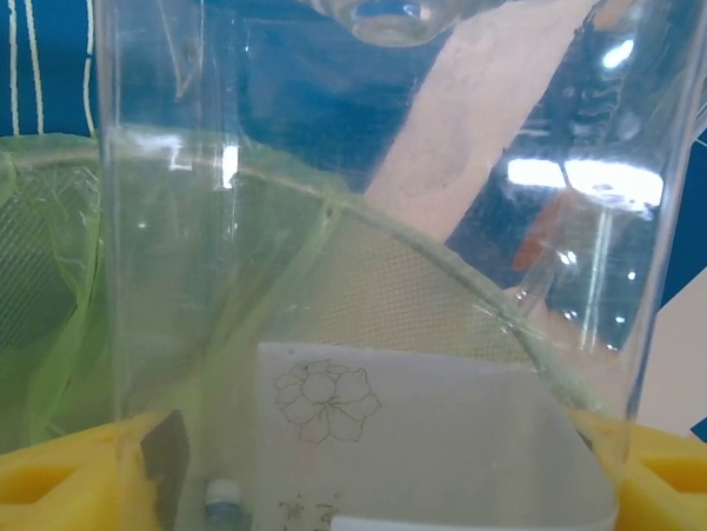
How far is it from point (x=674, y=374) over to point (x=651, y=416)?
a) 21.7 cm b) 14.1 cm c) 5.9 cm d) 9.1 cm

c

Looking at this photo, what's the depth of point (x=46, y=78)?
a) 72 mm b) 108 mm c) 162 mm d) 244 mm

c

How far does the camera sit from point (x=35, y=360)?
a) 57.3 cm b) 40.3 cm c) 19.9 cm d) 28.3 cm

c

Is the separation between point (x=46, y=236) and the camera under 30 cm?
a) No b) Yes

b

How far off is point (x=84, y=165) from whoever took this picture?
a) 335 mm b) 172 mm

b

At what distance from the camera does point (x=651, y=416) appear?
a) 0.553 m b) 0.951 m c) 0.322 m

a

